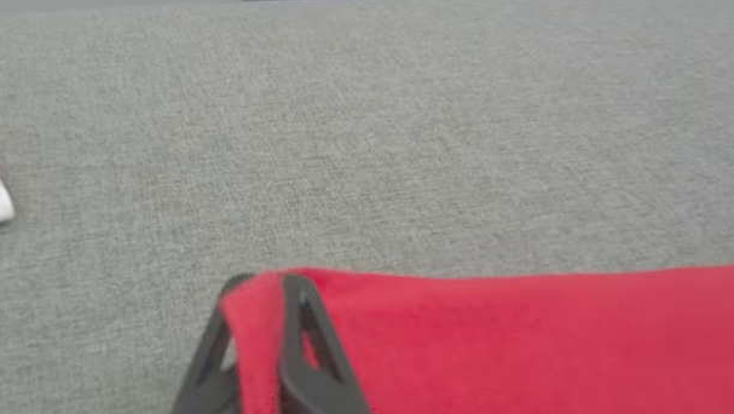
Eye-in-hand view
Q: What's the camera's distance to pixel [730, 218]? (in cm) A rough figure will do.
A: Pixel [730, 218] sits about 22 cm away.
Q: What's the depth to pixel [6, 119]? (in cm) A rough figure will do.
A: I'd estimate 18 cm.
Q: Pixel [485, 15] vs pixel [636, 213]: is the first one nearer the camera?
A: no
Q: Say which is more distant from the camera: pixel [701, 408] or pixel [561, 277].
A: Pixel [561, 277] is deeper.
Q: What's the camera depth reading for pixel [219, 12]? (in cm) A rough figure will do.
A: 25 cm from the camera.
